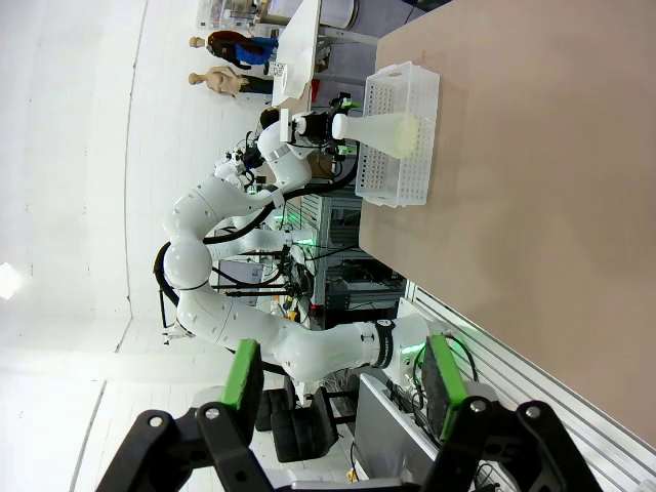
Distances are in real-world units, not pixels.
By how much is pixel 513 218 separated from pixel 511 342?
0.18 m

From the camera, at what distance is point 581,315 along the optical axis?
38.0 centimetres

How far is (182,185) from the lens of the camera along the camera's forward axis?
376.1cm

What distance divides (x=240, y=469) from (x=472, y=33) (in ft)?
2.33

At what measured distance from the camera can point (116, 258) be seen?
3.72 meters

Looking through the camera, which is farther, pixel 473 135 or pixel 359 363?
pixel 359 363

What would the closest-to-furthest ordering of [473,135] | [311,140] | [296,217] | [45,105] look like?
[473,135] < [311,140] < [296,217] < [45,105]

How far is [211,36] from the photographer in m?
2.82

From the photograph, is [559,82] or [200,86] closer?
[559,82]

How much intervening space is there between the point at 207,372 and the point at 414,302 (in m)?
2.98

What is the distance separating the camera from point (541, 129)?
43.8cm

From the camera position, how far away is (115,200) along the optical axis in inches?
139.37

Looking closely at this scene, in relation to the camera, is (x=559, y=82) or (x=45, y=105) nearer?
(x=559, y=82)

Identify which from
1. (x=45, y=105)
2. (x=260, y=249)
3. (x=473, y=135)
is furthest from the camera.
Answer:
(x=45, y=105)

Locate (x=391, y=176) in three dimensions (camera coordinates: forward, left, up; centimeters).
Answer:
(85.7, -14.5, 18.1)

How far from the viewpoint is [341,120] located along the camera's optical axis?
72.8cm

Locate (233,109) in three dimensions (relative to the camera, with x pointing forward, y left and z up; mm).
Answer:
(3680, 1034, 1541)

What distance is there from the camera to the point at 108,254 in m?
3.68

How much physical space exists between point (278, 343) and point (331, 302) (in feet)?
4.28

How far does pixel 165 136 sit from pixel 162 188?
0.56 m

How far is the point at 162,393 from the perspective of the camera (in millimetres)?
2981

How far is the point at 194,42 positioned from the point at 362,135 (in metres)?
2.98

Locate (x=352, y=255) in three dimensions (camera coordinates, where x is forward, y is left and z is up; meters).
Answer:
(2.054, -0.123, -0.014)
